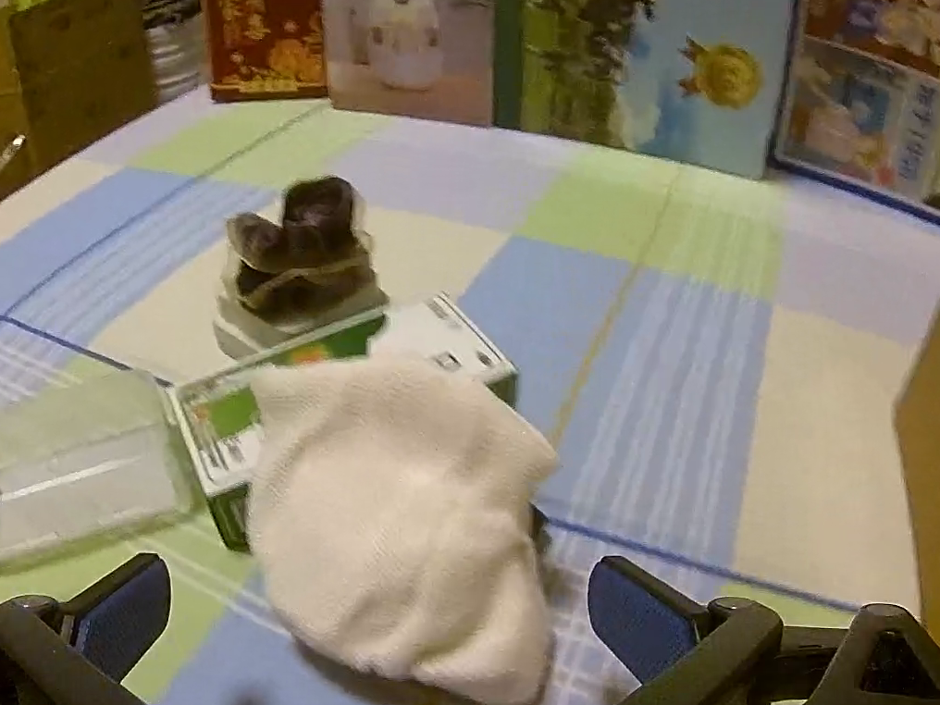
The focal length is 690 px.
Q1. Give your best guess for how wide the white cloth is.
a. 4.0 cm
b. 2.1 cm
c. 7.5 cm
d. 1.1 cm
A1. c

Q2. How distant is the cardboard box @ <218, 418> from the white cloth @ <388, 510>?
a. 8.2 cm
b. 17.8 cm
A2. a

Q3. Along the viewing direction, how far away is the cardboard box @ <218, 418>?
a. 12.6 cm
b. 22.7 cm
c. 41.0 cm
A3. b

Q4. the depth at the white cloth?
a. 17.1 cm
b. 34.1 cm
A4. a

